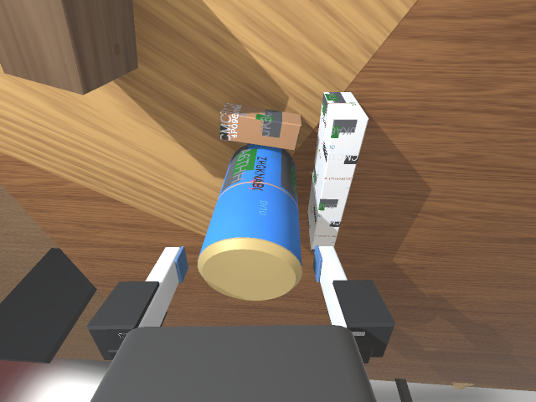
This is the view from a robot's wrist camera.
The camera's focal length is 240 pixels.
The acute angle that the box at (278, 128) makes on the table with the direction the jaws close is 7 deg.
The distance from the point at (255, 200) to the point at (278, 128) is 2.7in.
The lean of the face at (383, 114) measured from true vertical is 90 deg.
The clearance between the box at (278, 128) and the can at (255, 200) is 0.2in.
